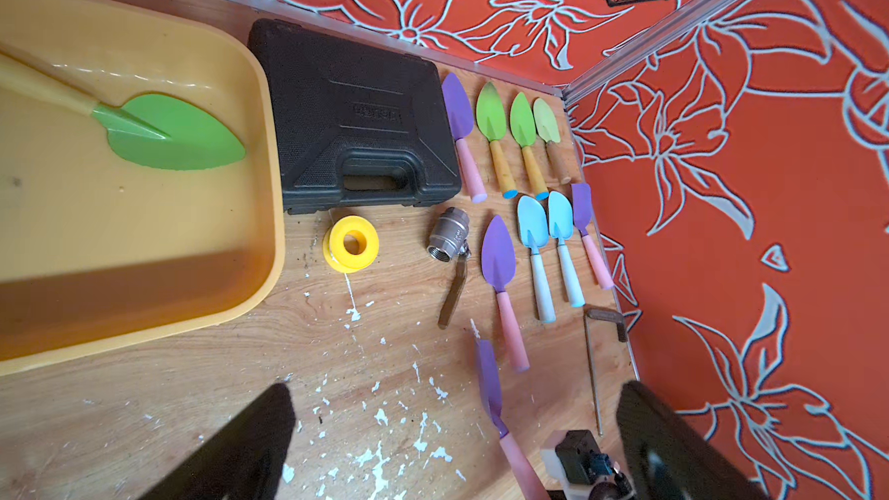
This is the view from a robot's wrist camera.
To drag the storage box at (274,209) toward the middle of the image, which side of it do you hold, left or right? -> right
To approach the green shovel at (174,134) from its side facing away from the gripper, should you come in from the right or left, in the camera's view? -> left
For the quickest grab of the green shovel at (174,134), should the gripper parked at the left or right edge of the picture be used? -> left
